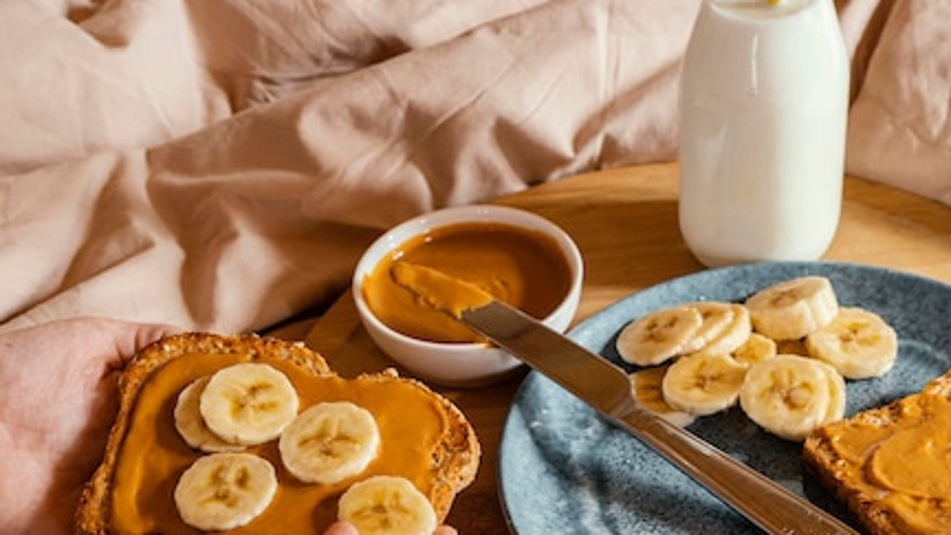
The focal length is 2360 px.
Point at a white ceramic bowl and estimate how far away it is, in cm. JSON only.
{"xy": [461, 353], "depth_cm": 86.6}
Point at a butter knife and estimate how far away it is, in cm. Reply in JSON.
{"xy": [672, 441], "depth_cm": 83.2}
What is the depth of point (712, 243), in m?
0.923
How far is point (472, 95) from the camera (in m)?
0.964
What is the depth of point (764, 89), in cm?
86.7
